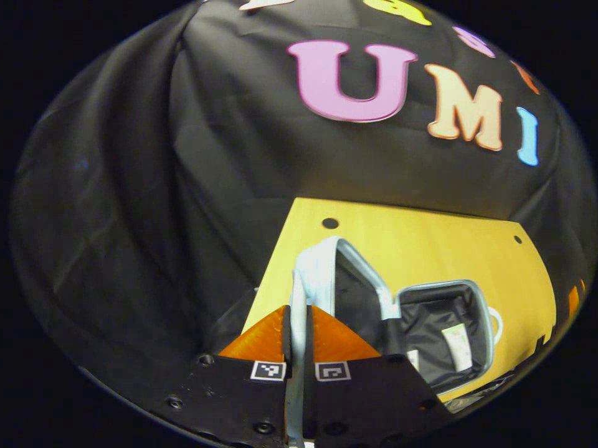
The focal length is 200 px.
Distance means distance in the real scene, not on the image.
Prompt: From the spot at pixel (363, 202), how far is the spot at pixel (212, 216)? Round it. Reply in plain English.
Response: The real-world distance between the spot at pixel (363, 202) and the spot at pixel (212, 216) is approximately 22 inches.

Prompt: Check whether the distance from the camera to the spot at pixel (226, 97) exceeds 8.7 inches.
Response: yes

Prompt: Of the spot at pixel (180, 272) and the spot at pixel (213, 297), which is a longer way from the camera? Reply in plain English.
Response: Between the spot at pixel (180, 272) and the spot at pixel (213, 297), the more distant from the lens is the spot at pixel (213, 297).

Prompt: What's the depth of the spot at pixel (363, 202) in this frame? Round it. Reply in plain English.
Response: Looking through the camera, the spot at pixel (363, 202) is about 26 inches away.

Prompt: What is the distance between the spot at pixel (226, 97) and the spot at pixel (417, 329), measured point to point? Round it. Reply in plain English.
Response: A string stretched from the spot at pixel (226, 97) to the spot at pixel (417, 329) would measure 31 inches.

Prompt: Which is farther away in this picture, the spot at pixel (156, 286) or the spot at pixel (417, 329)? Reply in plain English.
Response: Checking the spot at pixel (156, 286) against the spot at pixel (417, 329), the farther from the camera turns out to be the spot at pixel (156, 286).

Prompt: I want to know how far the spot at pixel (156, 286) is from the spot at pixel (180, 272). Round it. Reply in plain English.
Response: As the crow flies, the spot at pixel (156, 286) to the spot at pixel (180, 272) is 5 inches.

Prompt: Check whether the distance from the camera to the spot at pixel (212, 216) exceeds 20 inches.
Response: yes

